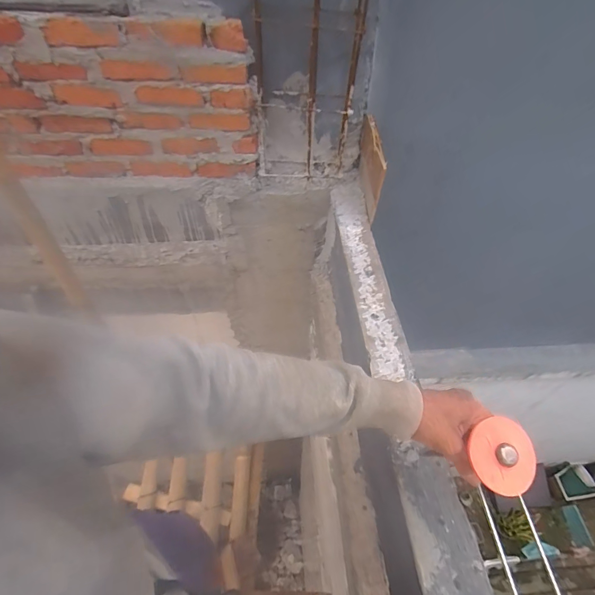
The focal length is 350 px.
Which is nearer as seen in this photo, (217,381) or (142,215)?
(217,381)

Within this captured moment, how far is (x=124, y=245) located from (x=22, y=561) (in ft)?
3.12

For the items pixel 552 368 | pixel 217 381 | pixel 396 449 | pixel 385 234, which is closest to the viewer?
pixel 217 381

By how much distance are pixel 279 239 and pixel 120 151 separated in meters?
0.49

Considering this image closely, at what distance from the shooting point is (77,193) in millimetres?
895

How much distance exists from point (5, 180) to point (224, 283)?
648 millimetres

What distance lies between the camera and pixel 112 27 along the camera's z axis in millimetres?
636

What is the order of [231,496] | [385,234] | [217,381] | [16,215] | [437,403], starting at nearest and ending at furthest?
[217,381] < [437,403] < [16,215] < [231,496] < [385,234]

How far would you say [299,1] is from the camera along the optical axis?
28.10 inches

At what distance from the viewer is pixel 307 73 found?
864 millimetres

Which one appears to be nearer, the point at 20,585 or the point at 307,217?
the point at 20,585

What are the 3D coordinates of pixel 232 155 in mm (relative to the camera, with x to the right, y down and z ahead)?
(-167, -364, 900)

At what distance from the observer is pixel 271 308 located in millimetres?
1367

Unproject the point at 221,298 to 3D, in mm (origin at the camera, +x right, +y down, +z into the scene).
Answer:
(-286, 5, 1325)

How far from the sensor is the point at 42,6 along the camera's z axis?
2.020 ft

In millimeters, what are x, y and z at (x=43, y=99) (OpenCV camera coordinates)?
(-523, -408, 725)

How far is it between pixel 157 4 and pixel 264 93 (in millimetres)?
268

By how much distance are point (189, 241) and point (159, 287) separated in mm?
254

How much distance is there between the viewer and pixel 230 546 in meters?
0.99

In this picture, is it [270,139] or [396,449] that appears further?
[270,139]

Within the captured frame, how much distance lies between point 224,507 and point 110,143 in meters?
1.17

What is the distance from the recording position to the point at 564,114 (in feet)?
4.10

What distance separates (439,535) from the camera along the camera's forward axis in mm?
462
